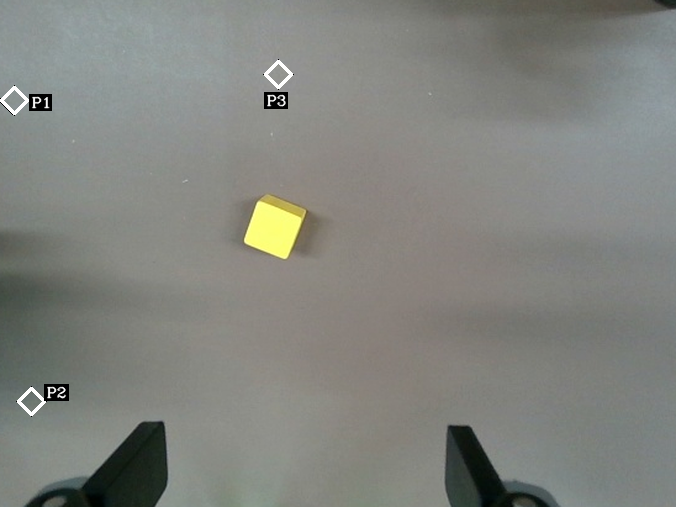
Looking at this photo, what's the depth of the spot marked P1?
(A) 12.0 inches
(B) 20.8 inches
(B) 20.8 inches
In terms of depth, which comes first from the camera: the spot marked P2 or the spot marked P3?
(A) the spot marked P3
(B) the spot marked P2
(A) the spot marked P3
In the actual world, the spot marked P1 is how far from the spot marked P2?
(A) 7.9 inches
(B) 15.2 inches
(B) 15.2 inches
